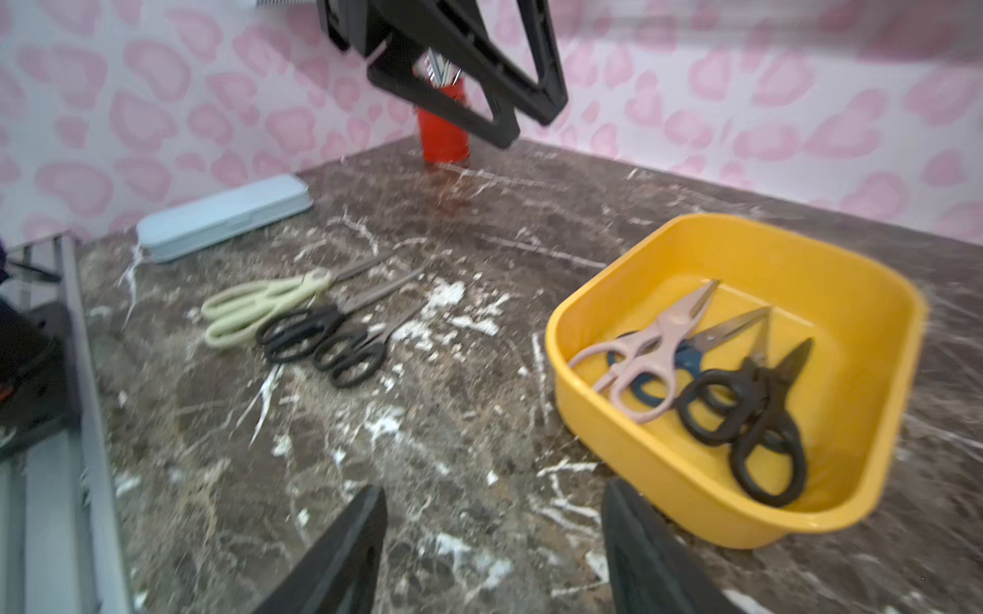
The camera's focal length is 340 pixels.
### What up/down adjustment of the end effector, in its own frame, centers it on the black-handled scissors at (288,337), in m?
down by 0.072

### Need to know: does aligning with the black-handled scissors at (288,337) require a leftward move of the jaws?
yes

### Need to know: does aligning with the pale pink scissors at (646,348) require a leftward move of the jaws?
no

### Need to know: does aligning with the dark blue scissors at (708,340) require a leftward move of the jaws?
no

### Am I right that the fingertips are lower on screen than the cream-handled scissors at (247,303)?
yes

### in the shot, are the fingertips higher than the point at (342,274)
no

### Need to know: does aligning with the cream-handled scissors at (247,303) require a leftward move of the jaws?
yes

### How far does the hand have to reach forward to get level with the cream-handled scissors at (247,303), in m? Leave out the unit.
0.246

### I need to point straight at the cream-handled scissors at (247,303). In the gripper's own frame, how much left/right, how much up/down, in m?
left by 0.244; down by 0.063

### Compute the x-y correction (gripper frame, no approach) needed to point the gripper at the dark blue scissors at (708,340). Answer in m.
right by 0.178; down by 0.060

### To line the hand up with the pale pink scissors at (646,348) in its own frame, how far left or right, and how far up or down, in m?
right by 0.124; down by 0.061

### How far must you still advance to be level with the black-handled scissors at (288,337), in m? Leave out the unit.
0.200

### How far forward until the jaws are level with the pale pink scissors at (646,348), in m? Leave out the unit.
0.169

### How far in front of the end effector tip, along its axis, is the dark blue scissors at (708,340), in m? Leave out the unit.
0.180

